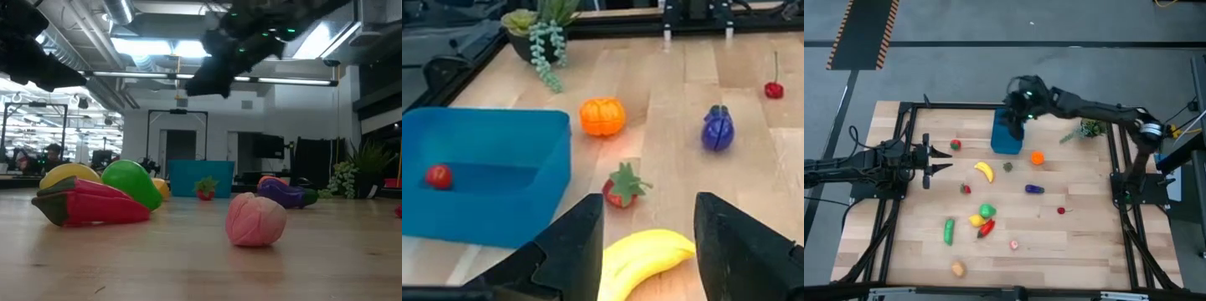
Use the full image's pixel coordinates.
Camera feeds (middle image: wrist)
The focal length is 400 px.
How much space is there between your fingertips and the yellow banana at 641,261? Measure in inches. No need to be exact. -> 7 inches away.
